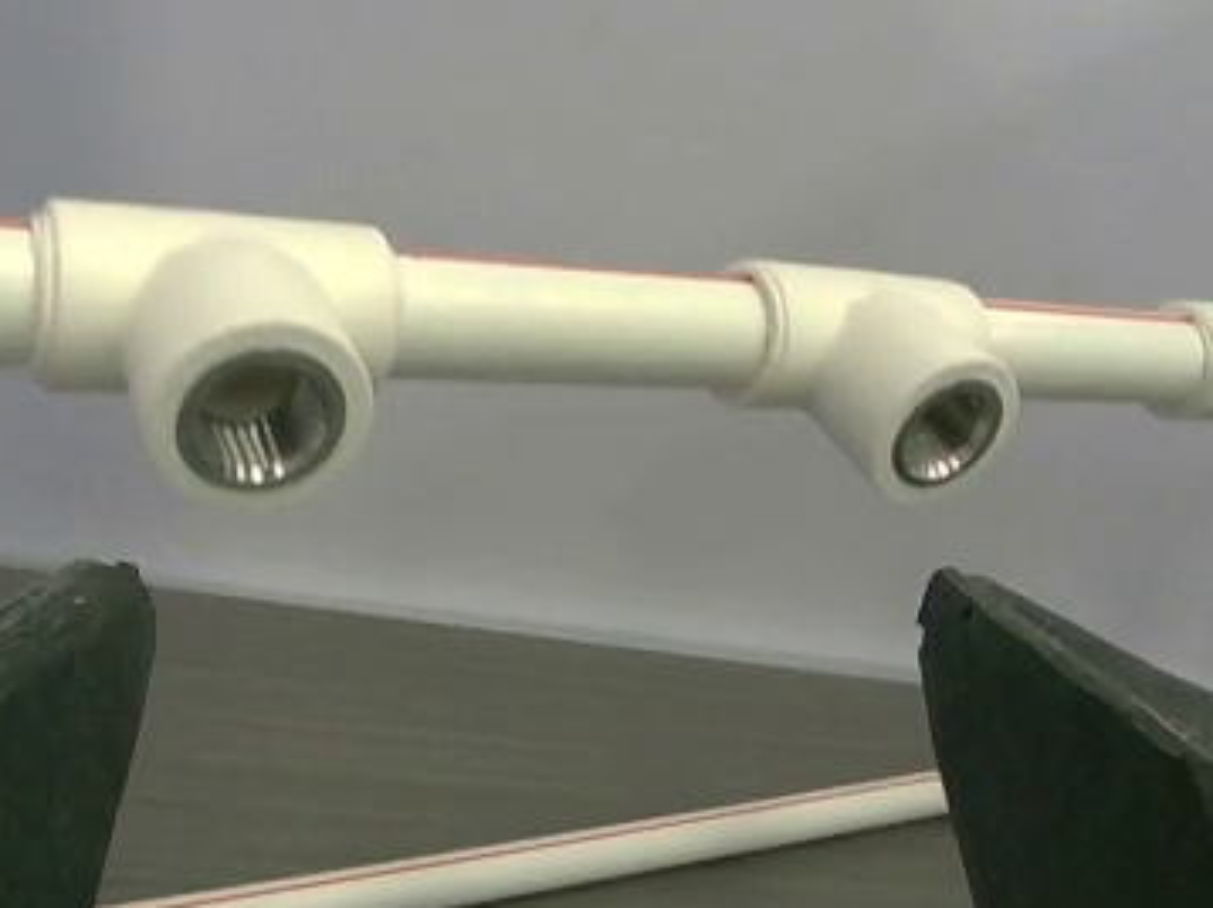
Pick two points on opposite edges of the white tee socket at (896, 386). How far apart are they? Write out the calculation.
True size ≈ 5.7 cm
Opposite edges: (756, 372), (1019, 400)
Size in pixels = √((1019 − 756)² + (400 − 372)²) = 264 px
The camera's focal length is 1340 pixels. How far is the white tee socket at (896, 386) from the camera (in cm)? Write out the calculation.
Depth = focal length × true size / size in pixels = 1340 × 5.7 / 264 = 28.9 cm
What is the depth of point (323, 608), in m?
0.829
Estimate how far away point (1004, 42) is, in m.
0.768
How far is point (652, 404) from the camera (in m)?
0.844
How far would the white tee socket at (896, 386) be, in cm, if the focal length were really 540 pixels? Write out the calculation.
Depth = focal length × true size / size in pixels = 540 × 5.7 / 264 = 11.7 cm
